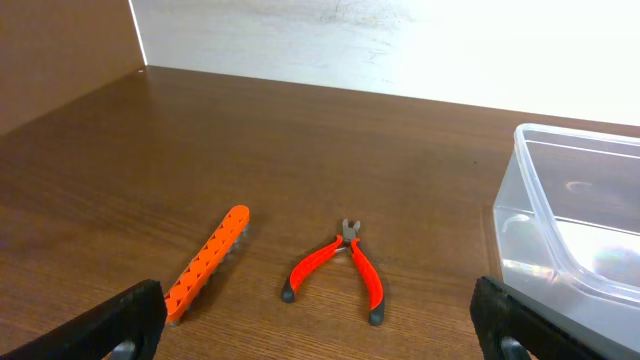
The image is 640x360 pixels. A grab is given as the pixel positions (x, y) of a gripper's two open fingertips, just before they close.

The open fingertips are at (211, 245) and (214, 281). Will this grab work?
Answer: No

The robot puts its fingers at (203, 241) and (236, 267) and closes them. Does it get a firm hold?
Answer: Yes

